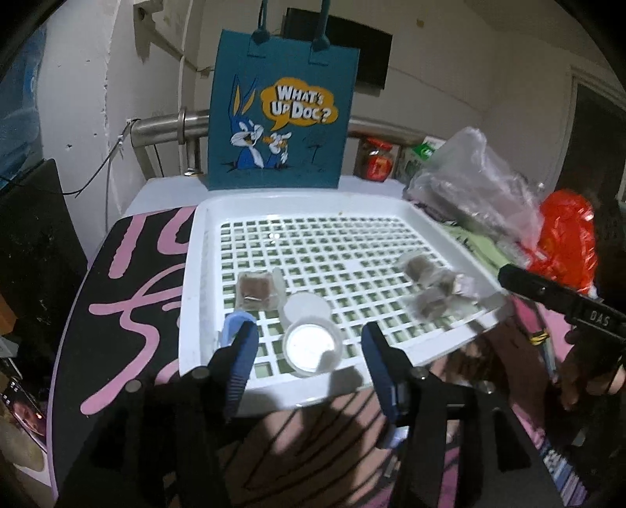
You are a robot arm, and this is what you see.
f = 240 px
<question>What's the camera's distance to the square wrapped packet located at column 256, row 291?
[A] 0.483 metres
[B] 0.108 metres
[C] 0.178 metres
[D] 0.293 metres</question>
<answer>[C]</answer>
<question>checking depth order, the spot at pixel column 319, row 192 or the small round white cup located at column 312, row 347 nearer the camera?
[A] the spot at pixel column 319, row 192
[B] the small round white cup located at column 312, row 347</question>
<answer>[B]</answer>
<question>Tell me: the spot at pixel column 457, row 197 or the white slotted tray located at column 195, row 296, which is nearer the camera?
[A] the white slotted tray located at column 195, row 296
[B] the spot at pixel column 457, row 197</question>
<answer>[A]</answer>
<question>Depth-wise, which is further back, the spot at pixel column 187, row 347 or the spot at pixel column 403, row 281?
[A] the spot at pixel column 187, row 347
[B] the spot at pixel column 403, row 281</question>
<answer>[B]</answer>
